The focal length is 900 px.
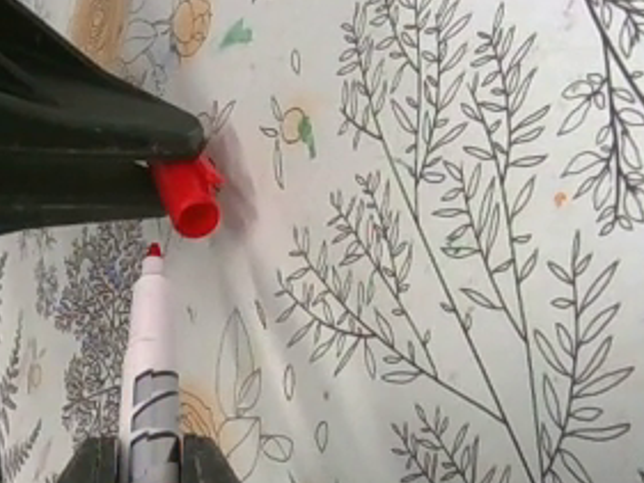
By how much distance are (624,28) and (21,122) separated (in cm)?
11.0

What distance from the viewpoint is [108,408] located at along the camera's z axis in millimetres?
251

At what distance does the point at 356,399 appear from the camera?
18.0 centimetres

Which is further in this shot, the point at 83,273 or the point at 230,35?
the point at 83,273

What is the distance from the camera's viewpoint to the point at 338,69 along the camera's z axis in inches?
7.81

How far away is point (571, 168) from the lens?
0.153 metres

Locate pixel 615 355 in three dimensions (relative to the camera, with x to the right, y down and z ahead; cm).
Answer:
(4.3, 1.7, 14.2)

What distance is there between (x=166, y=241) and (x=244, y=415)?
59mm

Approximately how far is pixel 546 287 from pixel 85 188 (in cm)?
10.4

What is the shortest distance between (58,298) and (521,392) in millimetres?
176

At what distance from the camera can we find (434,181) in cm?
17.3

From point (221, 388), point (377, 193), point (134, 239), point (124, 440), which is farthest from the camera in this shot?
point (134, 239)

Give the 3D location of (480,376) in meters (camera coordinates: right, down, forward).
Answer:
(0.026, 0.023, 0.159)

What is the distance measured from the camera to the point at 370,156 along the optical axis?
18.7 centimetres

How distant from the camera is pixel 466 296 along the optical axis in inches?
6.45

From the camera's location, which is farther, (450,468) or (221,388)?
(221,388)

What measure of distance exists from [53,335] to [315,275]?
0.126m

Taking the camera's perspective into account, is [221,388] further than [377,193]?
Yes

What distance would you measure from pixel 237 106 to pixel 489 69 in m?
0.075

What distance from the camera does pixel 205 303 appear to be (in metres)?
0.222

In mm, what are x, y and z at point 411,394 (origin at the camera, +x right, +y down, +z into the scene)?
(16, 28, 169)

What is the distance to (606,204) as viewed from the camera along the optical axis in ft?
0.484

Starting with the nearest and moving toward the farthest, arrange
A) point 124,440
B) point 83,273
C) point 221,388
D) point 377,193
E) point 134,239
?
point 124,440 → point 377,193 → point 221,388 → point 134,239 → point 83,273
